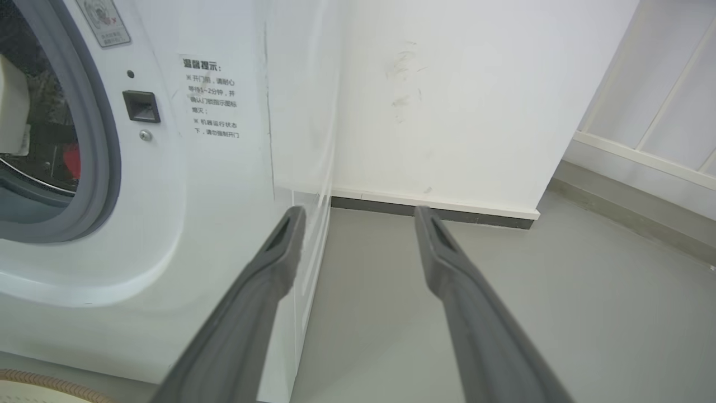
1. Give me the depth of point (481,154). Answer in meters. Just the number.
0.795
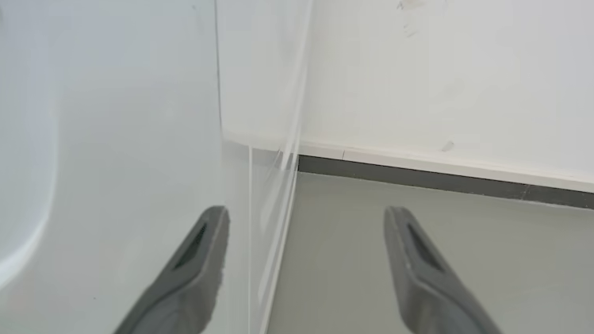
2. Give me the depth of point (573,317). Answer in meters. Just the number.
0.590
